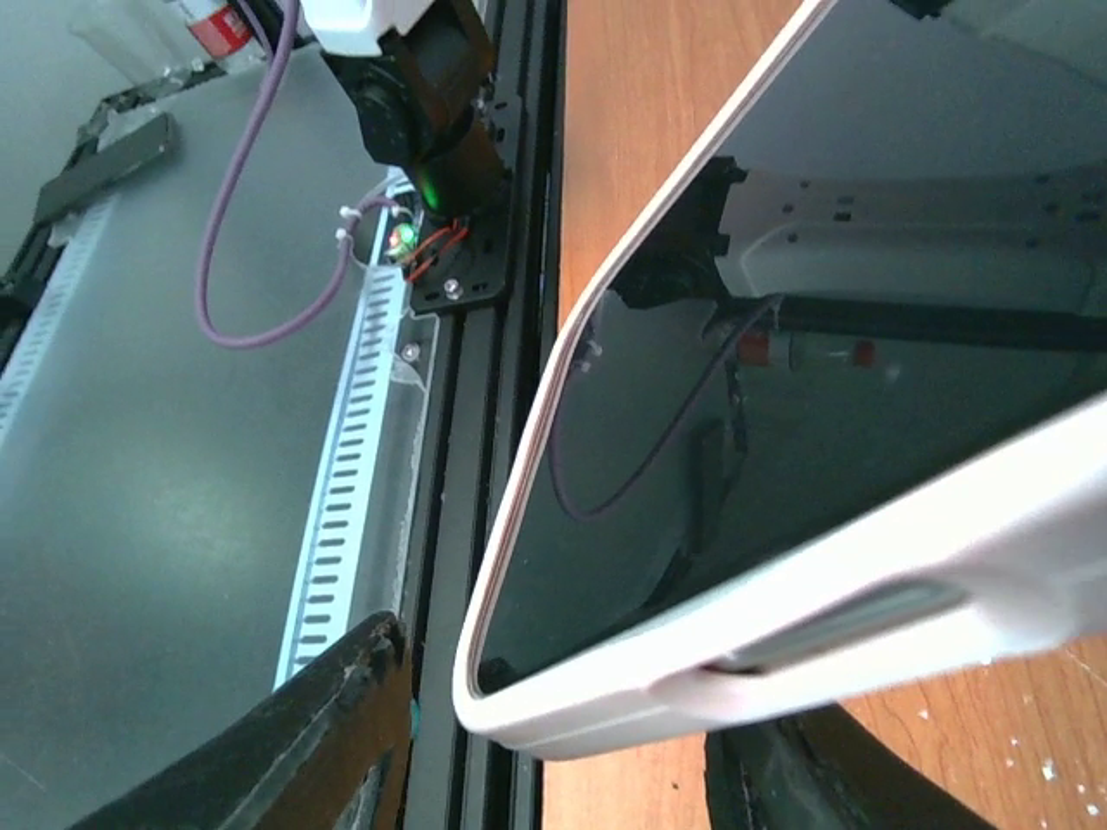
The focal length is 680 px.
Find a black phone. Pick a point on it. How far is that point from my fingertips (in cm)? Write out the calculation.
Where the fingertips would meet: at (563, 642), depth ≈ 9.6 cm
Black phone: at (151, 142), depth ≈ 70.0 cm
Ahead = object depth - fingertip depth = 70.0 - 9.6 = 60.4 cm
Right of the fingertips ≈ -42.1 cm
Down from the fingertips ≈ -31.4 cm
Straight-line distance = √(ahead² + right² + down²) = √(60.4² + (-42.1)² + (-31.4)²) = 80.0 cm
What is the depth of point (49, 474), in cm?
51.7
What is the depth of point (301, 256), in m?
0.535
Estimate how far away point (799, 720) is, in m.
0.066
